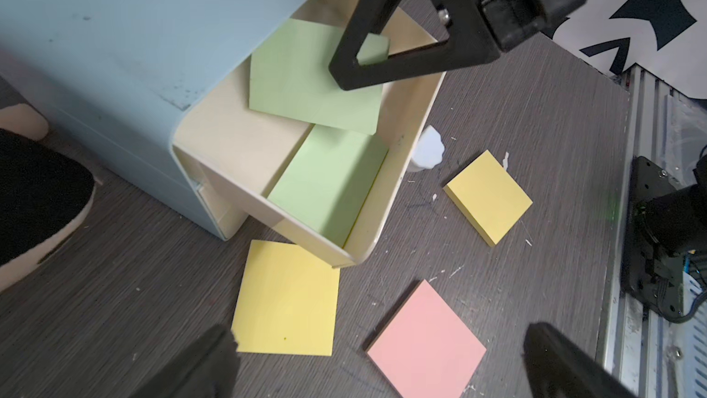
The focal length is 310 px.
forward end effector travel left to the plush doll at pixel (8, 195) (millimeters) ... 84
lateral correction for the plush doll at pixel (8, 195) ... left
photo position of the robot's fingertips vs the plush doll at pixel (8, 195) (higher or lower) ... lower
